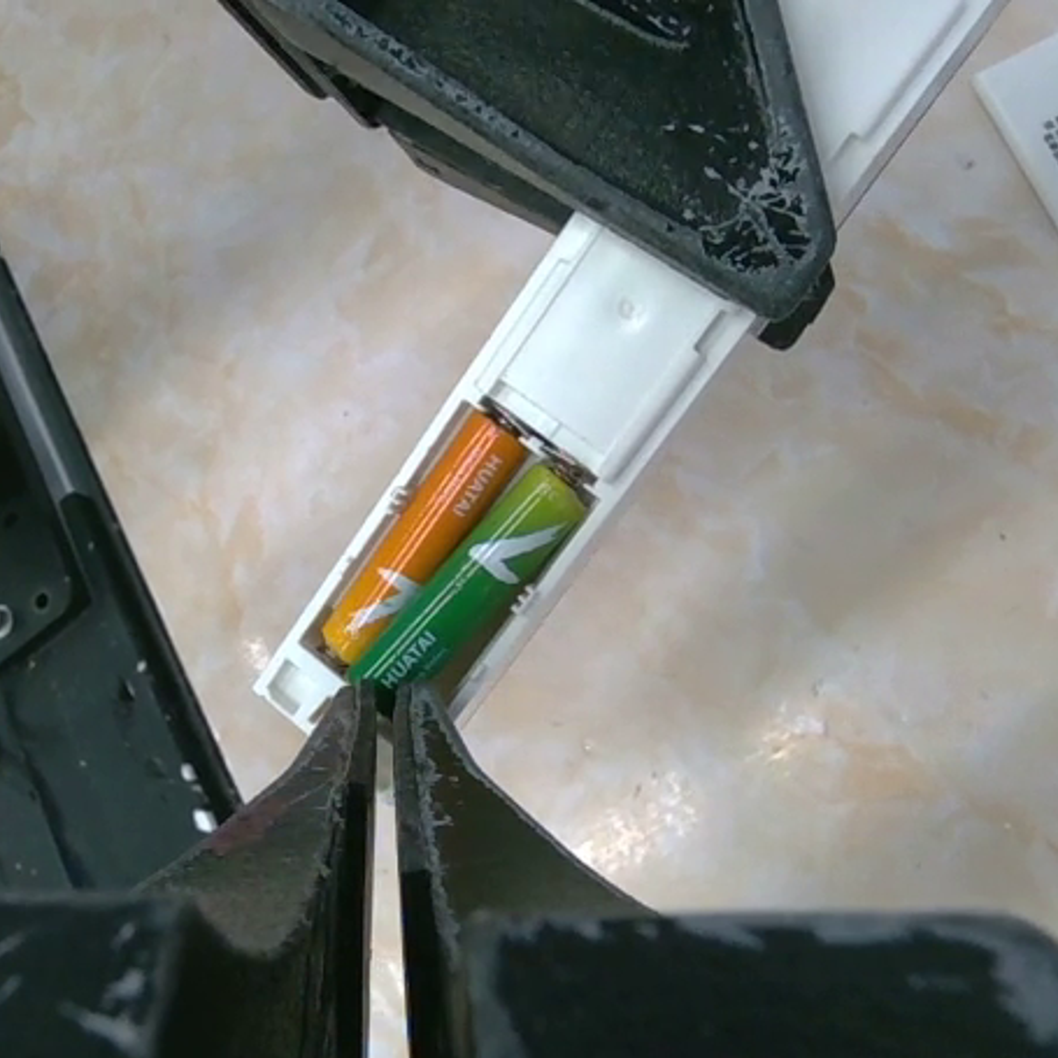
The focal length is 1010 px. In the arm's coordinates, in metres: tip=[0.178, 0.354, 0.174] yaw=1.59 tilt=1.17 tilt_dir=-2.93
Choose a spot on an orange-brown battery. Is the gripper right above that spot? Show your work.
Orange-brown battery: pixel (480, 459)
Spot straight below the gripper: (619, 769)
Offset right in the picture ≈ 0.019 m (as if seen from straight overhead; perspective puts the point's pixel left of the landing spot)
Offset up in the picture ≈ 0.033 m
Picture right, in the arm's axes = (cos(yaw), sin(yaw)) = (cos(1.59), sin(1.59)) = (-0.019, 1.000)
Picture up, in the arm's axes = (-sin(yaw), cos(yaw)) = (-1.000, -0.019)
Move = offset right * picture right + offset up * picture up = 0.019 * (-0.019, 1.000) + 0.033 * (-1.000, -0.019) = (-0.033, 0.018) m
New position = tip + move = (0.178, 0.354) + (-0.033, 0.018) = (0.145, 0.372) m
Distance to move = sqrt((-0.033)^2 + 0.018^2) = 0.038 m
Lined up (within 0.02 m)? 0.038 >= 0.02, so no
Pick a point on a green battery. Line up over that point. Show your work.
Green battery: pixel (494, 563)
Spot straight below the gripper: (619, 769)
Offset right in the picture ≈ 0.018 m (as if seen from straight overhead; perspective puts the point's pixel left of the landing spot)
Offset up in the picture ≈ 0.018 m
Picture right, in the arm's axes = (cos(yaw), sin(yaw)) = (cos(1.59), sin(1.59)) = (-0.019, 1.000)
Picture up, in the arm's axes = (-sin(yaw), cos(yaw)) = (-1.000, -0.019)
Move = offset right * picture right + offset up * picture up = 0.018 * (-0.019, 1.000) + 0.018 * (-1.000, -0.019) = (-0.018, 0.018) m
New position = tip + move = (0.178, 0.354) + (-0.018, 0.018) = (0.160, 0.372) m
Distance to move = sqrt((-0.018)^2 + 0.018^2) = 0.025 m
Already lined up (within 0.02 m)? 0.025 >= 0.02, so no
